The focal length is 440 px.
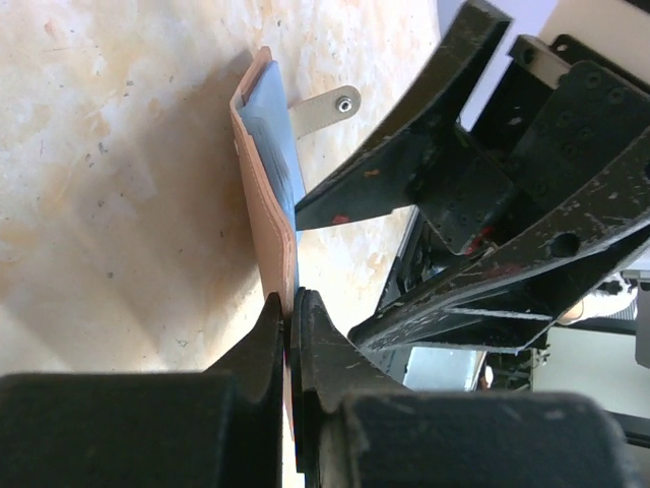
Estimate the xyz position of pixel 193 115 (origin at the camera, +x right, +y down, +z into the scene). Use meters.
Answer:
(-0.058, -0.056, 0.189)

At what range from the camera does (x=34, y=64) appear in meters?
0.126

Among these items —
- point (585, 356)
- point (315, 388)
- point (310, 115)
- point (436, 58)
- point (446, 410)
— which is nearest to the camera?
point (446, 410)

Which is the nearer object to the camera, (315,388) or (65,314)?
(315,388)

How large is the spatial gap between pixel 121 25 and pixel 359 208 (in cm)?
12.6

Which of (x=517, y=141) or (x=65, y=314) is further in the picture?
(x=517, y=141)

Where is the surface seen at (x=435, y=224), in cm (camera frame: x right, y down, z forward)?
(5.6, -1.0, 23.1)

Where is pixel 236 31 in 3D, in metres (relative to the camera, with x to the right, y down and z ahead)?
(-0.044, -0.105, 0.214)

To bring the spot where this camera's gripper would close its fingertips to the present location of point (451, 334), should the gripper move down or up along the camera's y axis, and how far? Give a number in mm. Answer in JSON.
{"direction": "down", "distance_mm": 19}

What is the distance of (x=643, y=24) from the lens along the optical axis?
0.154 meters

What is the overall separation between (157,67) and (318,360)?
139 mm

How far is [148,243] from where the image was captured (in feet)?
0.556

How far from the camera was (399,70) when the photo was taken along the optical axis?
456mm

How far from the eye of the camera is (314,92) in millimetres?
291

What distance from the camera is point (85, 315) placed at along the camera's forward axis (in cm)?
14.5

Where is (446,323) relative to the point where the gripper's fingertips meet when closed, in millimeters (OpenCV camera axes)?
(59, 13, 32)

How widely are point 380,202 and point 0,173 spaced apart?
158 mm

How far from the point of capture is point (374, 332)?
0.535 ft

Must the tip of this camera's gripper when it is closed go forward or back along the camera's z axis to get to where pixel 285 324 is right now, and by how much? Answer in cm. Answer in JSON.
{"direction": "back", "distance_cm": 2.8}

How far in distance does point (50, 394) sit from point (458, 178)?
0.205 m

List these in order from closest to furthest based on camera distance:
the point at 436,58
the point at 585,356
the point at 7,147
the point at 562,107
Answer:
1. the point at 7,147
2. the point at 562,107
3. the point at 436,58
4. the point at 585,356

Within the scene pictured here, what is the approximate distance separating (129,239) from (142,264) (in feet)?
0.039

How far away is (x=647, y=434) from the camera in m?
3.899

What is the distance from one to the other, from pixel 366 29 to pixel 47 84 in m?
0.297

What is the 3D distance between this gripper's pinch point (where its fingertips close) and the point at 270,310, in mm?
23

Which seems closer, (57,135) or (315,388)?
(315,388)

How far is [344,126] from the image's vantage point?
336 millimetres
